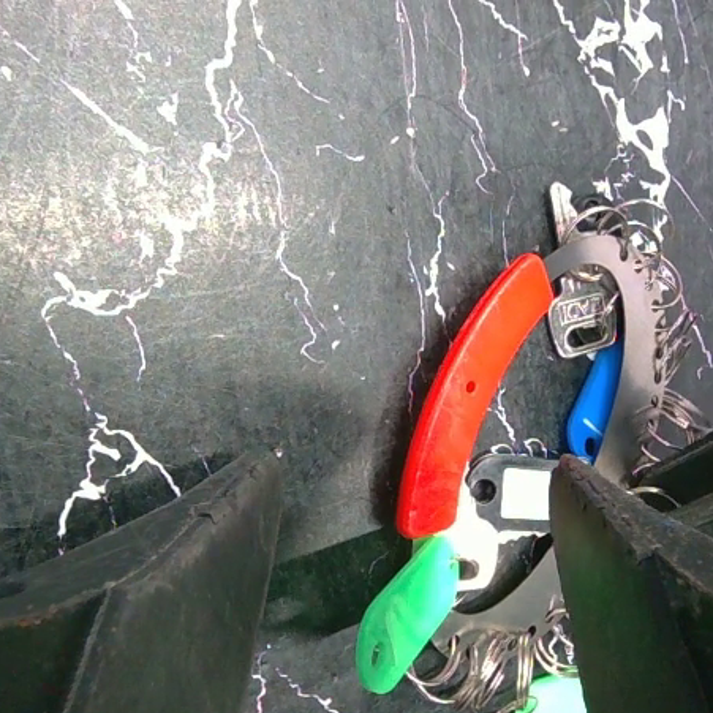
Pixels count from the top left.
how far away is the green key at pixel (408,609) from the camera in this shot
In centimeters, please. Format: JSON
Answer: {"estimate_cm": 15.9}
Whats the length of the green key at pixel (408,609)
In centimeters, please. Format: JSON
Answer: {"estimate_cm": 3.8}
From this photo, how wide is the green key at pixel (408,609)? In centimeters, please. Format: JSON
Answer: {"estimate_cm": 1.5}
